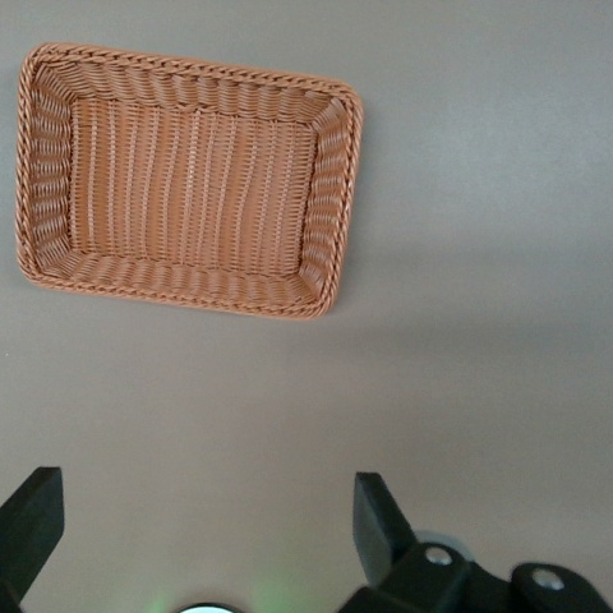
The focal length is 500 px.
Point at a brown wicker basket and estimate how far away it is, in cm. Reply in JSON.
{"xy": [183, 181], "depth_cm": 56.3}
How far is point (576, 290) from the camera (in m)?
0.589
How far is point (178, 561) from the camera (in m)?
0.670
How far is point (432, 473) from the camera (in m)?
0.639
